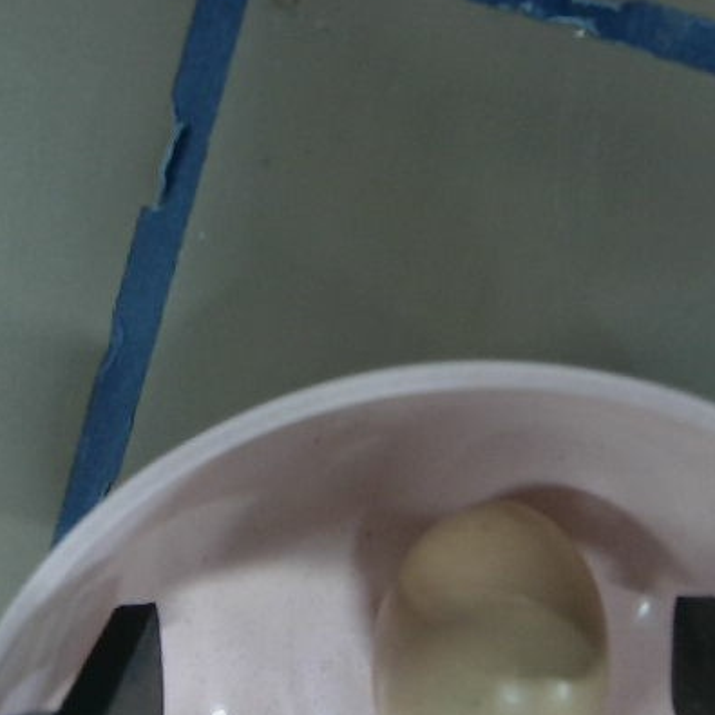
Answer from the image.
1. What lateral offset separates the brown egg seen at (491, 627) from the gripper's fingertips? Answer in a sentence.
The TCP must translate sideways to align with the brown egg seen at (491, 627), by 1.3 cm to the right.
